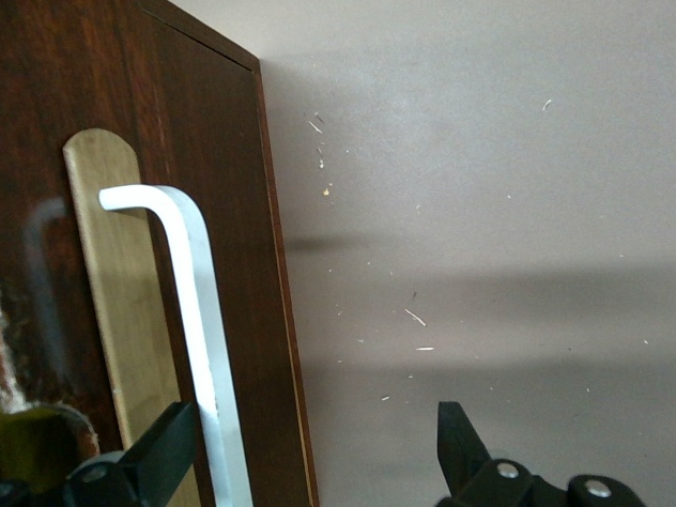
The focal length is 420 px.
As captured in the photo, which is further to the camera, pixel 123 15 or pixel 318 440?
pixel 318 440

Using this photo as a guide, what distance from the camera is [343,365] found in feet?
0.969

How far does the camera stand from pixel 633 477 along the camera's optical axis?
250mm

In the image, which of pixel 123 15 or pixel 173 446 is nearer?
pixel 173 446

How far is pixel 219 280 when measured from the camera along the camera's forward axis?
0.215 m

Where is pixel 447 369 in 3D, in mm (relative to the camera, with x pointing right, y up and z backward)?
(73, -77, -274)

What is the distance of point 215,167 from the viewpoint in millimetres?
221

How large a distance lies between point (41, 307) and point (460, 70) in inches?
9.36

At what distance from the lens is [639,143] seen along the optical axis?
22.4 centimetres

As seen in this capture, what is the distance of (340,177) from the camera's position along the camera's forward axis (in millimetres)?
276

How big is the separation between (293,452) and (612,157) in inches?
10.67

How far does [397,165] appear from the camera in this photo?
264 mm

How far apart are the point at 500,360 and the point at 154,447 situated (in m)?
0.213

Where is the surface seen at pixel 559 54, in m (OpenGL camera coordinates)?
(0.124, 0.111, -0.229)

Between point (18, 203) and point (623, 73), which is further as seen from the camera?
point (623, 73)

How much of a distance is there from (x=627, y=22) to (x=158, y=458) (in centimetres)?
29.3

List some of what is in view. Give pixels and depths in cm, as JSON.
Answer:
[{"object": "white bar handle", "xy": [198, 309], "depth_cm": 13.6}, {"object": "brass plate", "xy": [103, 309], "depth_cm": 13.6}, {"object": "drawer", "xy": [227, 212], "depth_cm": 22.9}]

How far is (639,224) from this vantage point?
23.0cm
